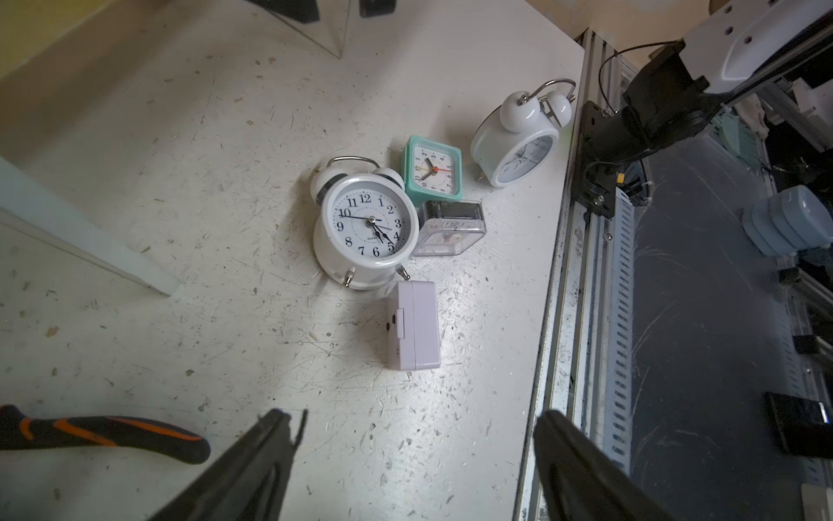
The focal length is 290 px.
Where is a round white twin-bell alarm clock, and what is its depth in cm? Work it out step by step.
Position in the image: (365, 235)
Edges: (315, 224), (418, 219)
Apparent span = sqrt((418 - 315)**2 + (224 - 219)**2) = 103 px
Actual span ~ 8.2 cm
Distance from the camera = focal length * actual span / apparent span = 290 * 8.2 / 103 = 23.1 cm
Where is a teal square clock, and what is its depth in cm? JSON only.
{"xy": [432, 163], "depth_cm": 29.9}
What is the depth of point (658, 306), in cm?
39.0
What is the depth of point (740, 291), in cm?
47.5
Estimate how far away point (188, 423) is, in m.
0.191
